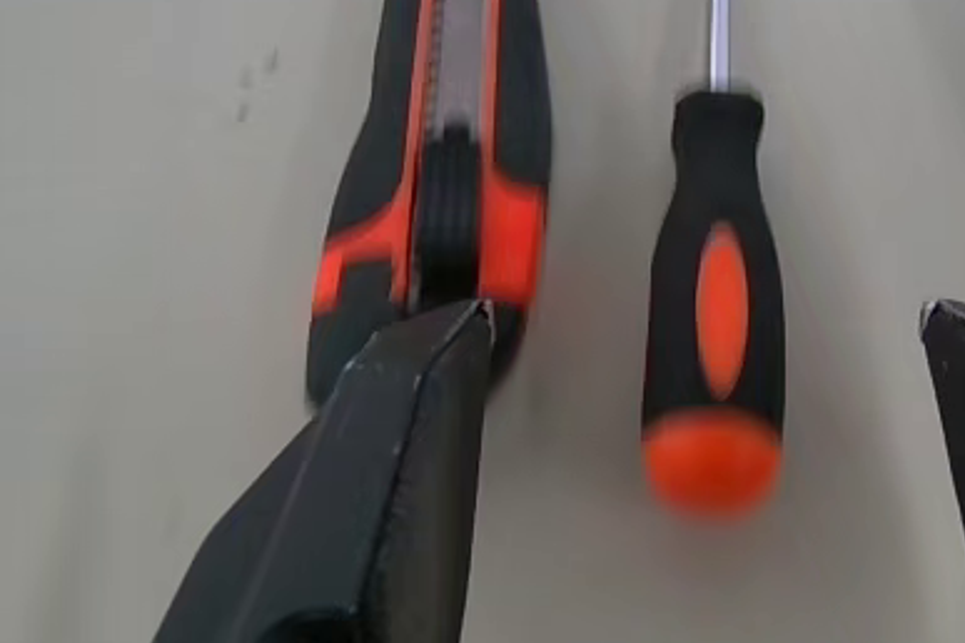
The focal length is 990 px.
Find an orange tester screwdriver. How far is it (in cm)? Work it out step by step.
Pixel: (440, 213)
Edges: (366, 112), (549, 154)
Size in the image = sqrt((549 - 366)^2 + (154 - 112)^2) = 188 px
Physical size: about 3.5 cm
Depth = focal length * physical size / size in the image = 990 * 3.5 / 188 = 18.4 cm
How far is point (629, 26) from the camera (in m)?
0.218
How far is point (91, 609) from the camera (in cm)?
14.8
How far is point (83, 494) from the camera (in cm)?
15.7
